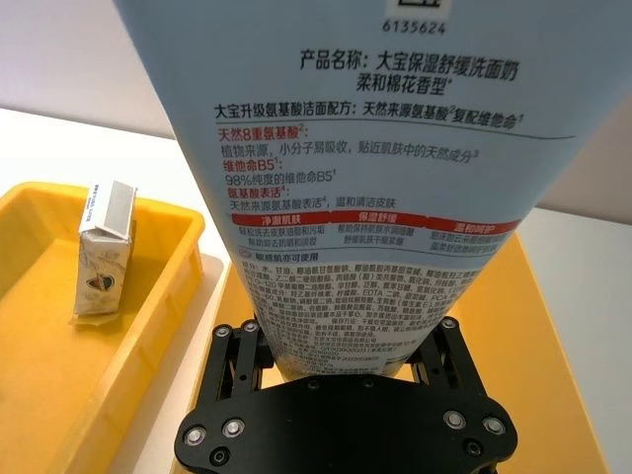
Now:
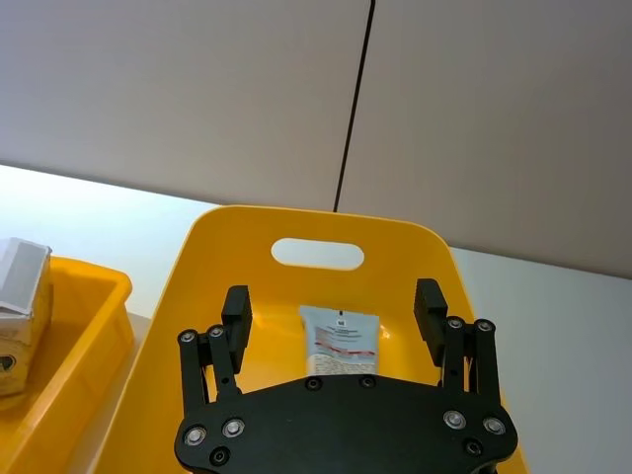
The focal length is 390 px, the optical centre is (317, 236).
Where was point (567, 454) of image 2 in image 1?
[603, 388]
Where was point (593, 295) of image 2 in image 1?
out of view
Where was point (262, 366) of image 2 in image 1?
hidden
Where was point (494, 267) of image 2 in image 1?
[537, 219]
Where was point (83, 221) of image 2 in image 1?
[149, 172]
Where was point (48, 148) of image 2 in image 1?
[115, 105]
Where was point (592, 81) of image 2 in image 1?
out of view
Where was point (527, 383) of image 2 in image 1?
[567, 326]
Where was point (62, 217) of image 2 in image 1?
[131, 168]
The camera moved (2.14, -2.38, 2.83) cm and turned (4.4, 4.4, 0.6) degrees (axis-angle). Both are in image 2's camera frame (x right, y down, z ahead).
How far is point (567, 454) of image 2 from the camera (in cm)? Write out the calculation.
Same point in image 1: (603, 388)
Lens distortion: small
With the camera's turn undone = (603, 388) rotated by (-4.4, -4.4, -0.6) degrees = (569, 412)
Shift in y = 412 - 454 = -42 px
Pixels from centre = 412 - 236 = 176 px
Depth = (focal length * move down - pixels from centre * move ahead) / shift = (390 * (-2.38) - 176 * 2.83) / (-42) = (-928.2 - 498.08) / (-42) = -1426.28 / (-42) = 34.0 cm
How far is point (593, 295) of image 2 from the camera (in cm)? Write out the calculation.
Same point in image 1: out of view, so can't triangulate
Estimated depth: about 47.3 cm
